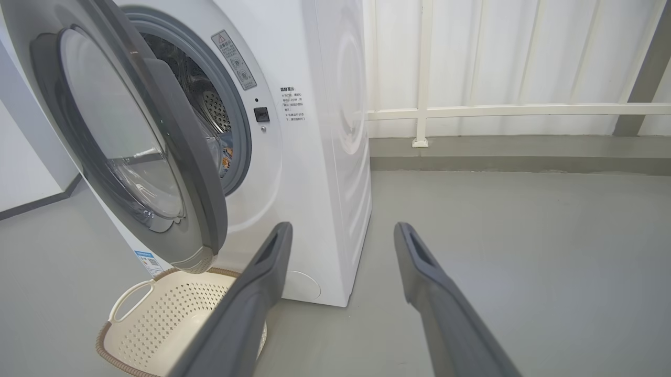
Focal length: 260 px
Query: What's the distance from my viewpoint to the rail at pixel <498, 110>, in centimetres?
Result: 95.7
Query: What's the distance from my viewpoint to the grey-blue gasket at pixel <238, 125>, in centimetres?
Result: 38.8
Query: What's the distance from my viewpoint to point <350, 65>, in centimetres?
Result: 47.7
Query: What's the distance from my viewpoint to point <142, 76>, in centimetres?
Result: 20.9
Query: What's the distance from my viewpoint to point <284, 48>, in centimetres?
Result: 30.4
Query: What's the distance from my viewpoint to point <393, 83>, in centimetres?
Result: 100.3
